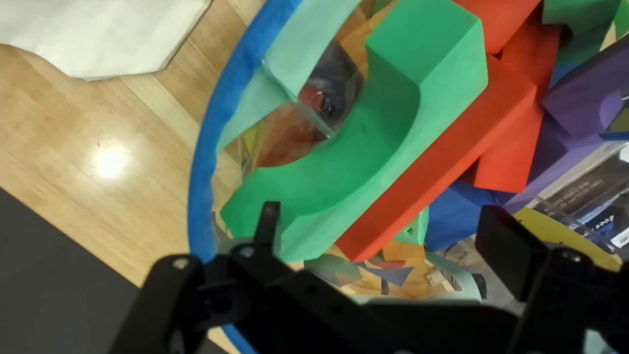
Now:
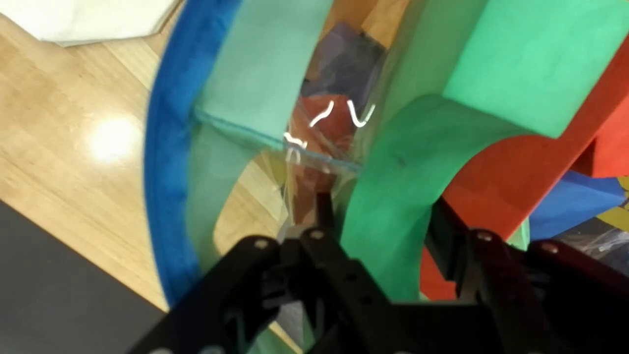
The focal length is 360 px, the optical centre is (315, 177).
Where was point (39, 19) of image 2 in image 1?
[71, 61]
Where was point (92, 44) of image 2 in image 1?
[111, 78]
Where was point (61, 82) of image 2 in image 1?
[85, 110]
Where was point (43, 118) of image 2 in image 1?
[69, 139]
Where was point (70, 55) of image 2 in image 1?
[93, 88]
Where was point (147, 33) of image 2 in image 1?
[156, 69]
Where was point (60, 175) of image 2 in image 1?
[80, 187]
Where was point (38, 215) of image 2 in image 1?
[61, 221]
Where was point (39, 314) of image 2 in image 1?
[57, 311]
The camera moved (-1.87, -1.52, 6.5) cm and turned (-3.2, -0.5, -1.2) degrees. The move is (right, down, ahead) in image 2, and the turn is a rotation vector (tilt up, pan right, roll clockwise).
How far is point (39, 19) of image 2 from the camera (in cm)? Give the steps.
Same point in image 1: (71, 61)
Lens distortion: small
Without the rotation = (71, 61) rotated by (3.2, 0.5, 1.2) degrees = (73, 34)
Disparity in x = 73 - 39 = 34 px
Pixels from centre = 73 - 315 = -242 px
Depth = (focal length * move right - pixels from centre * move ahead) / disparity = (360 * (-1.87) - (-242) * 6.5) / 34 = (-673.2 - (-1573)) / 34 = 899.8 / 34 = 26.5 cm
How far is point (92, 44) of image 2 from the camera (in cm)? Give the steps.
Same point in image 1: (111, 78)
Lens distortion: small
Without the rotation = (111, 78) rotated by (3.2, 0.5, 1.2) degrees = (114, 52)
Disparity in x = 114 - 92 = 22 px
Pixels from centre = 114 - 315 = -201 px
Depth = (focal length * move right - pixels from centre * move ahead) / disparity = (360 * (-1.87) - (-201) * 6.5) / 22 = (-673.2 - (-1306.5)) / 22 = 633.3 / 22 = 28.8 cm
